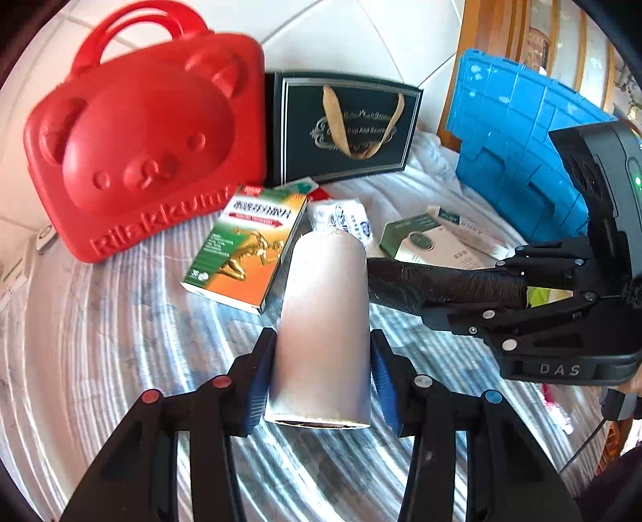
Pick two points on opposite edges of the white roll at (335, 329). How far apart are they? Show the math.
Actual span ≈ 4.2 cm
Edges: (279, 329), (369, 329)
Span in pixels = 369 - 279 = 90 px
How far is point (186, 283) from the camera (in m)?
0.21
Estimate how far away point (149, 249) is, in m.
0.26
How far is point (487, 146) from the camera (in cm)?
32.9
